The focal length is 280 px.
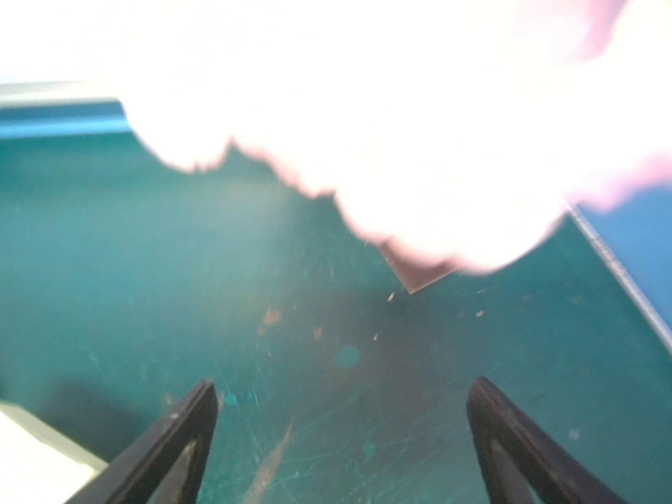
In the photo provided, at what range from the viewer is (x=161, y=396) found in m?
0.21

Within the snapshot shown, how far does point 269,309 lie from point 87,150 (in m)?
0.38

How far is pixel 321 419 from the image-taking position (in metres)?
0.20

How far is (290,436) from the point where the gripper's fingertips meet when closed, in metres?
0.12

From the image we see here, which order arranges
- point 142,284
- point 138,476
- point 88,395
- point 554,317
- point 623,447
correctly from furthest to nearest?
point 142,284
point 554,317
point 88,395
point 623,447
point 138,476

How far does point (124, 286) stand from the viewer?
0.26 meters

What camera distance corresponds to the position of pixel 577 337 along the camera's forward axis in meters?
0.22

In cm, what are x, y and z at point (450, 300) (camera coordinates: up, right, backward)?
(-3.8, 9.8, -24.3)

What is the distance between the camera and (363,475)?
0.18 meters

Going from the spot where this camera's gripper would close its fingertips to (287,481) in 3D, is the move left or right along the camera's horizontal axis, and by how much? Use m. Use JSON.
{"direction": "left", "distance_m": 0.030}

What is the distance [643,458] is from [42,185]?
621mm

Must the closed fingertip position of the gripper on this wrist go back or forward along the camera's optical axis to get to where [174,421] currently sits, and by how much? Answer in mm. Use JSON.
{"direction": "back", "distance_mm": 20}

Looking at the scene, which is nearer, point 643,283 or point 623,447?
point 623,447

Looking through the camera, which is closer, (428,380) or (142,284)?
(428,380)

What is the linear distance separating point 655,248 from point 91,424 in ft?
1.39

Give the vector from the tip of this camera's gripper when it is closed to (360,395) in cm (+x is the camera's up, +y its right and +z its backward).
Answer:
(-4.6, 1.7, -10.7)

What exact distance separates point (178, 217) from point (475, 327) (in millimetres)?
314

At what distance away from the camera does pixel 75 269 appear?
0.906ft

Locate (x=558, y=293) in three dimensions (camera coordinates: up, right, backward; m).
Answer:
(-0.033, 0.191, -0.244)

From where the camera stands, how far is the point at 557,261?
263 millimetres

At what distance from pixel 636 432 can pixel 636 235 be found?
134 millimetres

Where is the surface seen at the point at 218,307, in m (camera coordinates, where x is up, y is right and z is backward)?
(-0.045, -0.103, -0.248)

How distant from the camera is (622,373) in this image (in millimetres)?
205

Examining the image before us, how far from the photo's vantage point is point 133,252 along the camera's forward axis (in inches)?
11.26

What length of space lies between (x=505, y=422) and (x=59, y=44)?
53.7cm

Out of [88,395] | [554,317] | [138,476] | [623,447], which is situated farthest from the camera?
[554,317]
